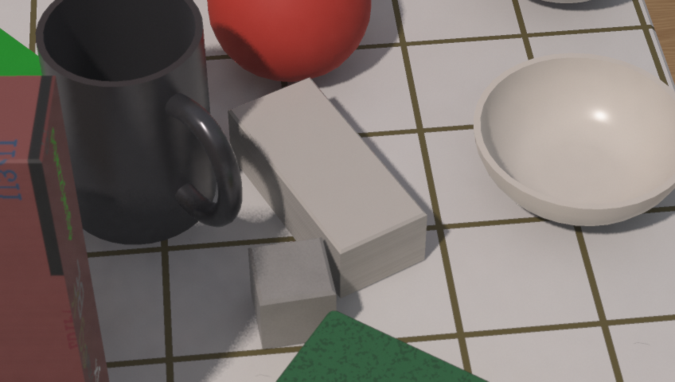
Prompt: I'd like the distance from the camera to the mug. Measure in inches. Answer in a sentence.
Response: It's roughly 25.1 inches from the lens.

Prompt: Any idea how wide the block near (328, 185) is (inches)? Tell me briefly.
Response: Roughly 2.0 inches.

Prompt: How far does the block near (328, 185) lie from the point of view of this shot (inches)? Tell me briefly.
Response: Looks like 26.5 inches.

